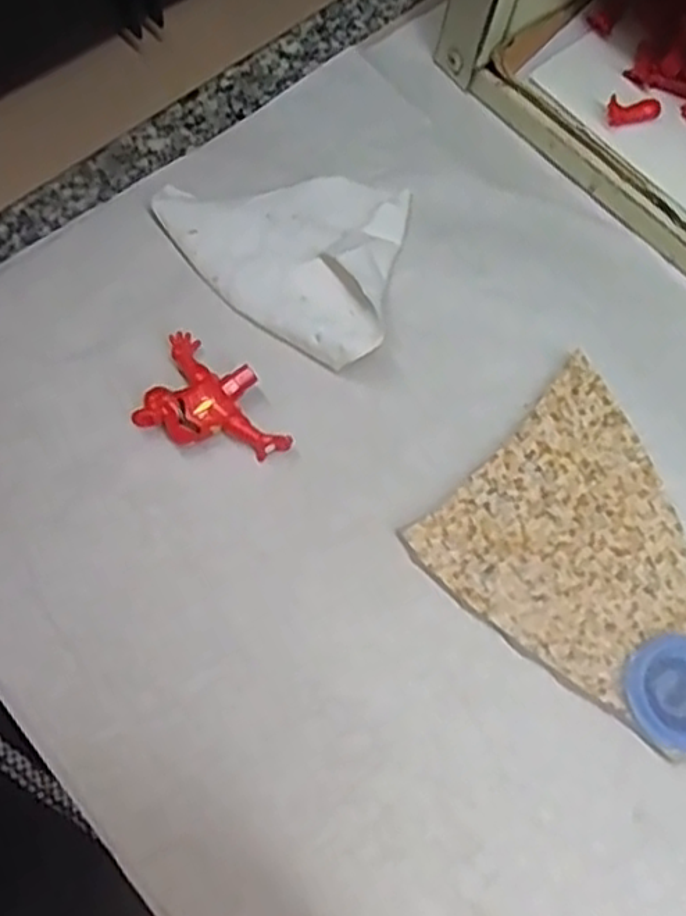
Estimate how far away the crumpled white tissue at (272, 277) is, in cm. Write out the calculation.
Edge pixels: (150, 208), (410, 208)
Physical span ≈ 8.7 cm
Span in the image = 410 − 150 = 260 px
Focal length ≈ 880 px
Depth = focal length × physical span / span in the image = 880 × 8.7 / 260 = 29.4 cm
